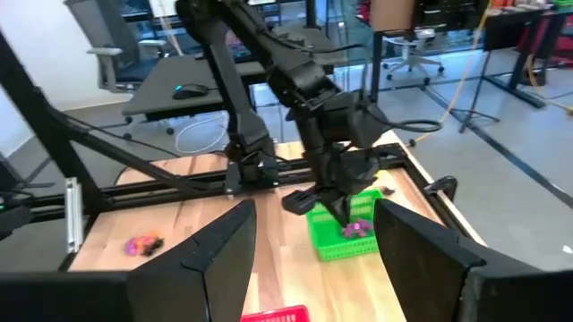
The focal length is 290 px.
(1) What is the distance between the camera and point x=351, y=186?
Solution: approx. 0.422 m
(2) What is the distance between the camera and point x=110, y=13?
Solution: approx. 2.445 m
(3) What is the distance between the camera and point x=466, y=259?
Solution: approx. 0.061 m
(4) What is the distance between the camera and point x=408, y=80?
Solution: approx. 3.178 m
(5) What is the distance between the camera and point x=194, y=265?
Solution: approx. 0.059 m
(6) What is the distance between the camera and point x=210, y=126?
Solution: approx. 2.692 m
